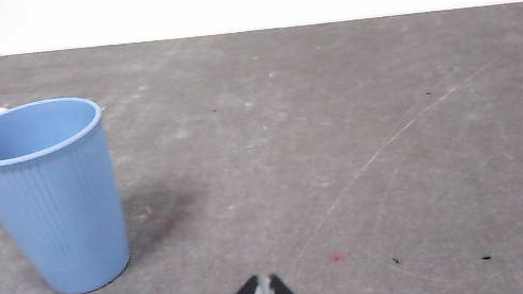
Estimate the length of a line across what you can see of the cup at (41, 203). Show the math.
Real size ≈ 12.3 cm
Endpoints: (20, 106), (61, 292)
Apparent size = √((61 − 20)² + (292 − 106)²) = 190 px
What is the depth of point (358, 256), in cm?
30.7
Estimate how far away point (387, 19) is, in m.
0.70
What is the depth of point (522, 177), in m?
0.35
